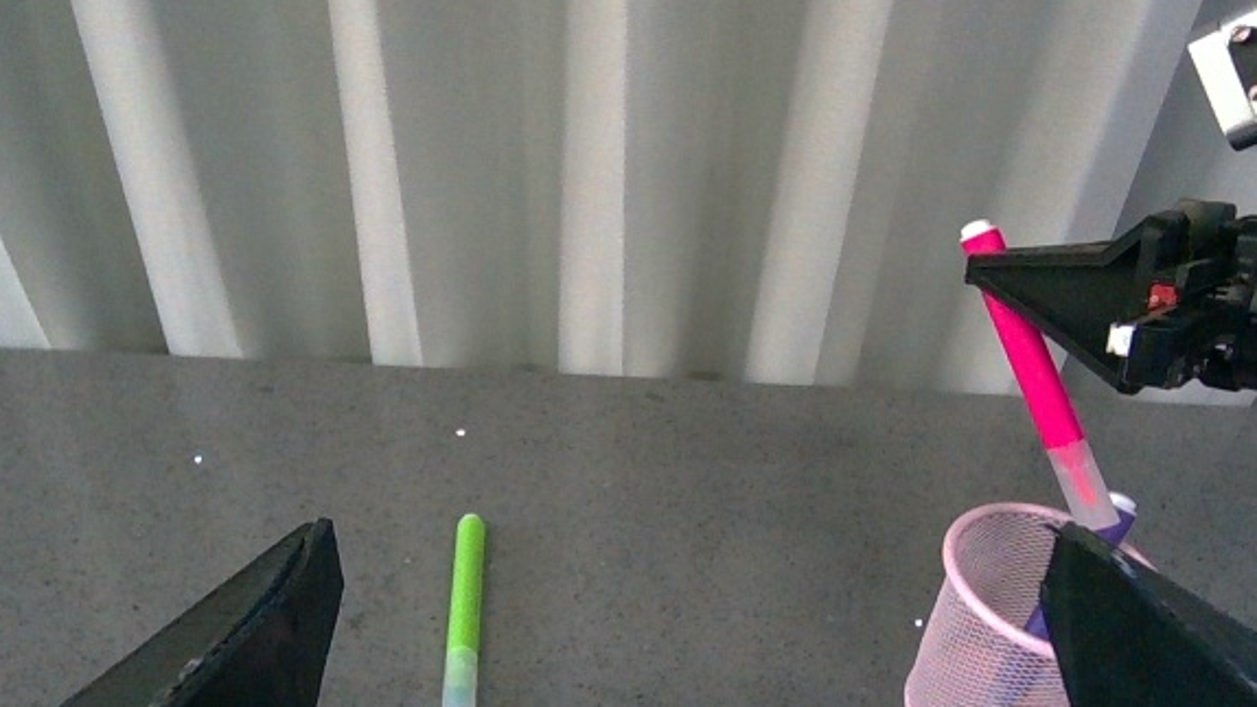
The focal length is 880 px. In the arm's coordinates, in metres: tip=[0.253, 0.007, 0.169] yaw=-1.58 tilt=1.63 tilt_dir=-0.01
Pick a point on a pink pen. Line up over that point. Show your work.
Pink pen: at (1045, 395)
Spot straight below the gripper: below the picture
Gap right in the picture ~ 0.160 m
Gap up in the picture ~ 0.208 m
Picture right, in the arm's axes = (cos(yaw), sin(yaw)) = (cos(-1.58), sin(-1.58)) = (-0.009, -1.000)
Picture up, in the arm's axes = (-sin(yaw), cos(yaw)) = (1.000, -0.009)
Move = gap right * picture right + gap up * picture up = 0.160 * (-0.009, -1.000) + 0.208 * (1.000, -0.009) = (0.207, -0.162) m
New position = tip + move = (0.253, 0.007) + (0.207, -0.162) = (0.460, -0.155) m
Distance to move = sqrt(0.207**2 + (-0.162)**2) = 0.263 m
Lined up before the move (within 0.02 m)? 0.263 >= 0.02, so no
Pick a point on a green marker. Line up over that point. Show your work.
Green marker: at (465, 603)
Spot straight below the gripper: below the picture
Gap right in the picture ~ -0.075 m
Gap up in the picture ~ 0.271 m
Picture right, in the arm's axes = (cos(yaw), sin(yaw)) = (cos(-1.58), sin(-1.58)) = (-0.009, -1.000)
Picture up, in the arm's axes = (-sin(yaw), cos(yaw)) = (1.000, -0.009)
Move = gap right * picture right + gap up * picture up = -0.075 * (-0.009, -1.000) + 0.271 * (1.000, -0.009) = (0.272, 0.073) m
New position = tip + move = (0.253, 0.007) + (0.272, 0.073) = (0.525, 0.080) m
Distance to move = sqrt(0.272**2 + 0.073**2) = 0.282 m
Lined up before the move (within 0.02 m)? 0.282 >= 0.02, so no
